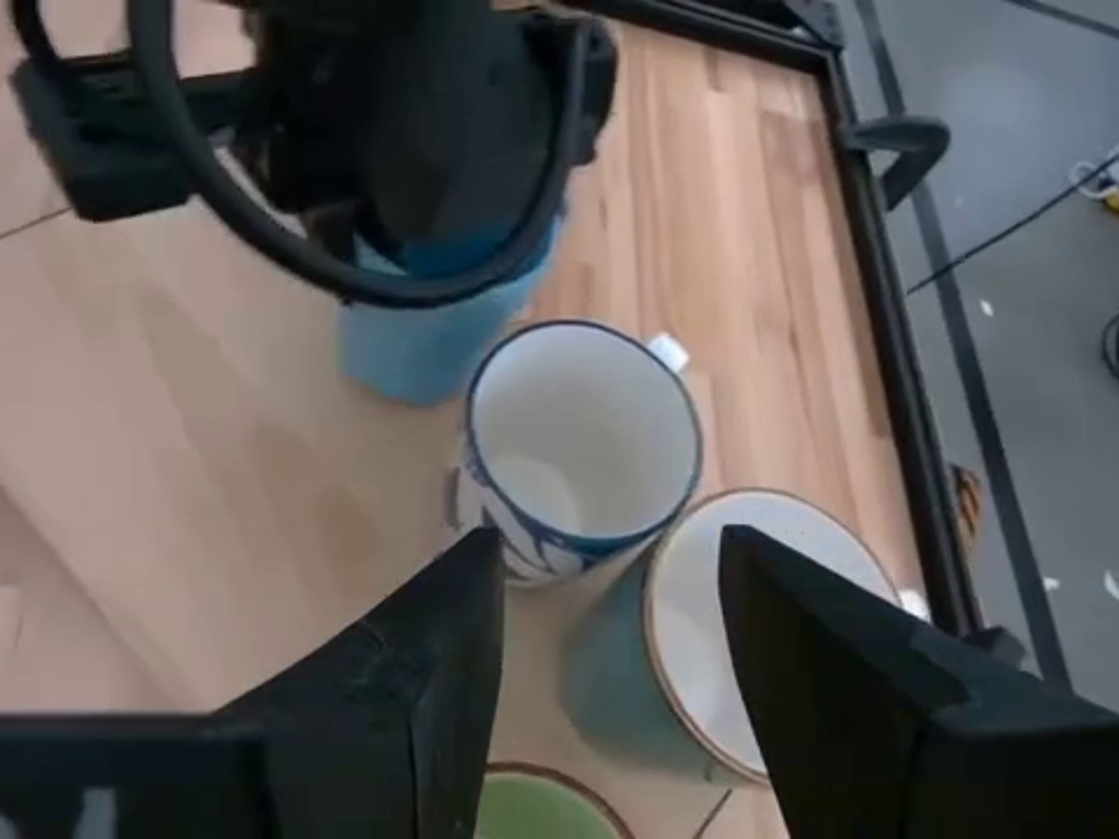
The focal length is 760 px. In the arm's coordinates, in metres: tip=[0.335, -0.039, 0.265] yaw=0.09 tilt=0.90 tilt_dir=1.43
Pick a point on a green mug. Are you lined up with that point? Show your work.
Green mug: pixel (556, 802)
Going straight down, the gripper lands at: (401, 749)
Error right in the picture: about 0.031 m
Error up in the picture: about -0.027 m
Picture right, in the arm's axes = (cos(yaw), sin(yaw)) = (cos(0.09), sin(0.09)) = (0.996, 0.090)
Picture up, in the arm's axes = (-sin(yaw), cos(yaw)) = (-0.090, 0.996)
Move = error right * picture right + error up * picture up = 0.031 * (0.996, 0.090) + (-0.027) * (-0.090, 0.996) = (0.033, -0.024) m
Goal = tip + move = (0.335, -0.039) + (0.033, -0.024) = (0.368, -0.063) m
Length of the move = sqrt(0.033^2 + (-0.024)^2) = 0.041 m
Lined up (within 0.02 m)? 0.041 >= 0.02, so no
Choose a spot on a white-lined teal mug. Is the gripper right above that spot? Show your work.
White-lined teal mug: pixel (695, 621)
Going straight down, the gripper lands at: (401, 749)
Error right in the picture: about 0.072 m
Error up in the picture: about 0.025 m
Picture right, in the arm's axes = (cos(yaw), sin(yaw)) = (cos(0.09), sin(0.09)) = (0.996, 0.090)
Picture up, in the arm's axes = (-sin(yaw), cos(yaw)) = (-0.090, 0.996)
Move = error right * picture right + error up * picture up = 0.072 * (0.996, 0.090) + 0.025 * (-0.090, 0.996) = (0.069, 0.031) m
Goal = tip + move = (0.335, -0.039) + (0.069, 0.031) = (0.404, -0.008) m
Length of the move = sqrt(0.069^2 + 0.031^2) = 0.076 m
Lined up (within 0.02 m)? 0.076 >= 0.02, so no
